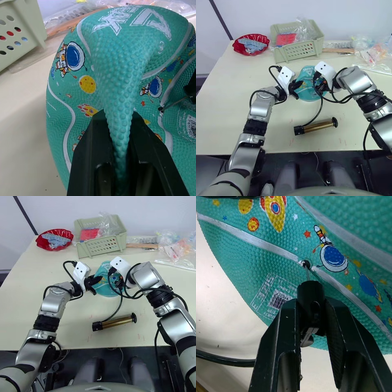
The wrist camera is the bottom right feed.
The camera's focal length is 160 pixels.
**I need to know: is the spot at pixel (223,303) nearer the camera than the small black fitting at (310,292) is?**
No

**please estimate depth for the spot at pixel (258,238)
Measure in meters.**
0.112

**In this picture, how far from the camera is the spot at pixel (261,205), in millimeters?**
105

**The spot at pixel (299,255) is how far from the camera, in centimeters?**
11.4

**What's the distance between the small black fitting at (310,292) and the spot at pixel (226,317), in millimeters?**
138

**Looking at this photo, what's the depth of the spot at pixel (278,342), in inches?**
2.5

